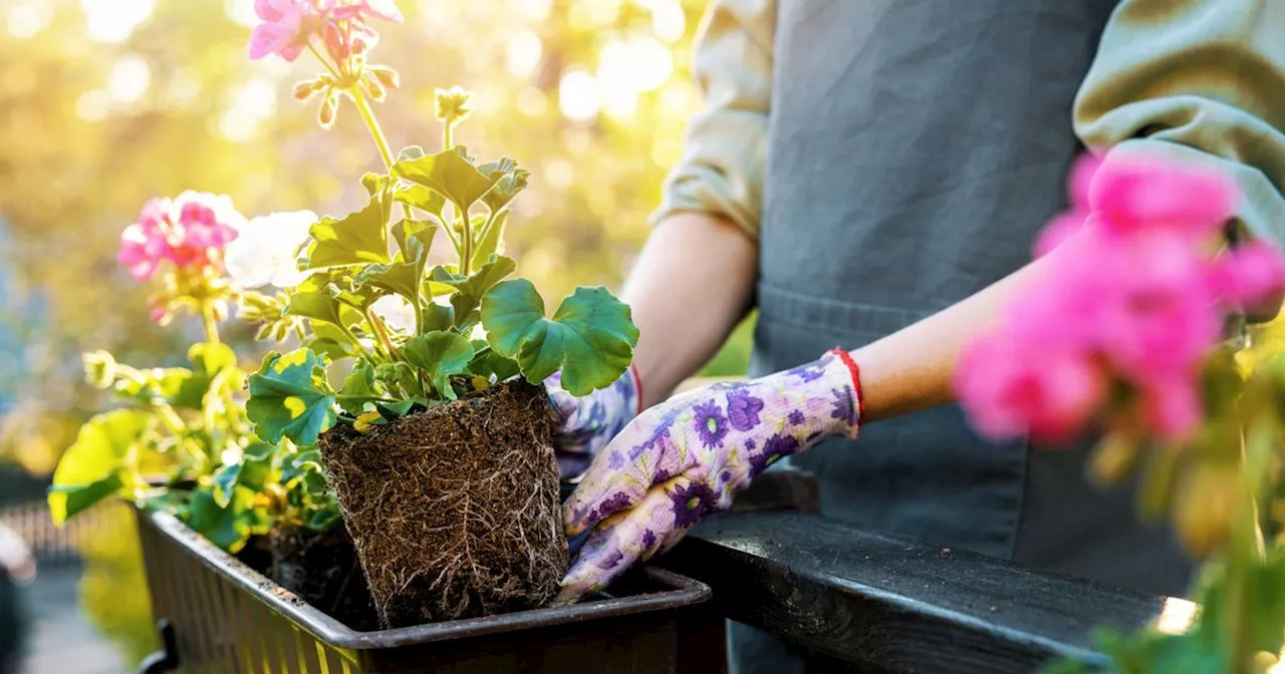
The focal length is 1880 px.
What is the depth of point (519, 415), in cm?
92.8
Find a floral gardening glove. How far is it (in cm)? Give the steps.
Location: (698, 461)
Endpoints: (559, 597), (854, 363)
Size in the image = √((854 − 559)² + (597 − 363)²) = 377 px
True size ≈ 19.7 cm
Depth = focal length × true size ÷ size in the image = 1880 × 19.7 ÷ 377 = 98.2 cm
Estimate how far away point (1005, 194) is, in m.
1.22
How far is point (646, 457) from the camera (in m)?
0.97
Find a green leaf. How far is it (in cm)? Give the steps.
Location: (563, 337)
Endpoints: (482, 312), (632, 353)
Size in the image = √((632 − 482)² + (353 − 312)²) = 156 px
True size ≈ 7.6 cm
Depth = focal length × true size ÷ size in the image = 1880 × 7.6 ÷ 156 = 91.6 cm
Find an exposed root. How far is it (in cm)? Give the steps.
Location: (455, 508)
Endpoints: (367, 577), (550, 430)
Size in the image = √((550 − 367)² + (577 − 430)²) = 235 px
True size ≈ 11.4 cm
Depth = focal length × true size ÷ size in the image = 1880 × 11.4 ÷ 235 = 91.2 cm
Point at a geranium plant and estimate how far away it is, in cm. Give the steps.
Location: (191, 403)
Endpoints: (160, 201), (211, 540)
Size in the image = √((211 − 160)² + (540 − 201)²) = 343 px
True size ≈ 23.0 cm
Depth = focal length × true size ÷ size in the image = 1880 × 23.0 ÷ 343 = 126.1 cm
